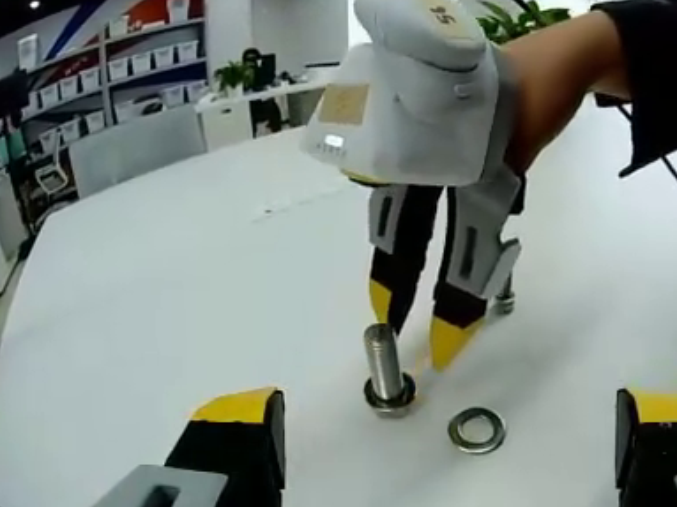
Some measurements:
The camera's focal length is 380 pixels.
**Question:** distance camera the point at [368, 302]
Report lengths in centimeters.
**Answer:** 34.1 centimeters

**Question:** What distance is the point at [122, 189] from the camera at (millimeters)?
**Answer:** 858 millimeters

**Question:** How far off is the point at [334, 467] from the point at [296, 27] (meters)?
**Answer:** 6.035 meters

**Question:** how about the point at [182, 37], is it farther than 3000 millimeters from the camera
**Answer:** Yes

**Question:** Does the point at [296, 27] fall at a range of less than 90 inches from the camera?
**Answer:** No

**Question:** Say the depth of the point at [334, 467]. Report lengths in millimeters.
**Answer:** 204 millimeters

